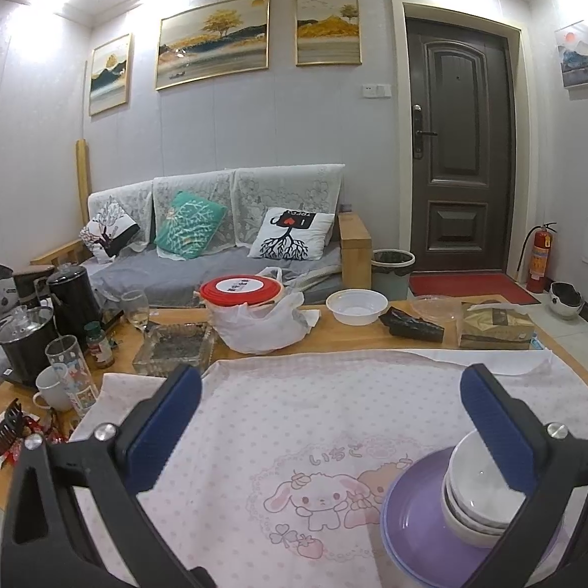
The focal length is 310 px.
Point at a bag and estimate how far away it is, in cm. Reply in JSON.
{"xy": [262, 329], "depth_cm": 53.8}
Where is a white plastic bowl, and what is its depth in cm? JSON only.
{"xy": [481, 492], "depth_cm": 19.0}
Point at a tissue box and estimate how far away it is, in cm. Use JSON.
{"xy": [487, 327], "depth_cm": 53.8}
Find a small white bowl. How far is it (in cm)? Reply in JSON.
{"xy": [451, 521], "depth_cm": 18.2}
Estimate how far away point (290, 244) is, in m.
1.509
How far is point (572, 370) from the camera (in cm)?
43.1
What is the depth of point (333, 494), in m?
0.294
